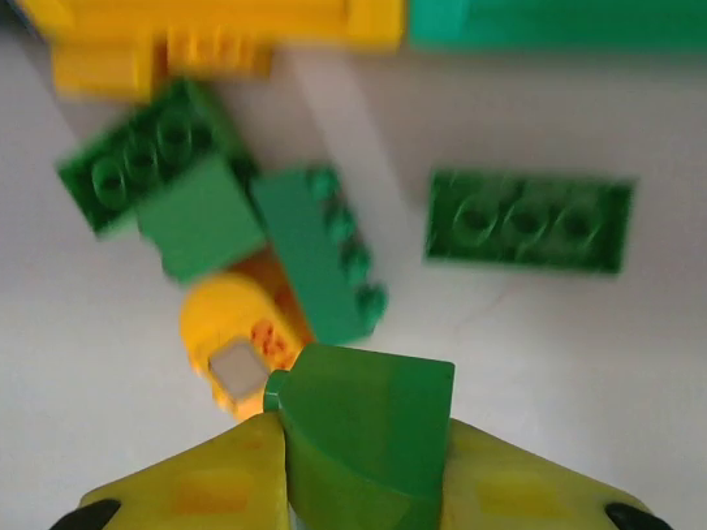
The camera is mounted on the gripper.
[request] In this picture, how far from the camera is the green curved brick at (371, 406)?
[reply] ~90 millimetres.
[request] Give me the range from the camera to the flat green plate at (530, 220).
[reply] ~167 millimetres.
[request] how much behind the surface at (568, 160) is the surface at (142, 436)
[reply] ~55 millimetres.
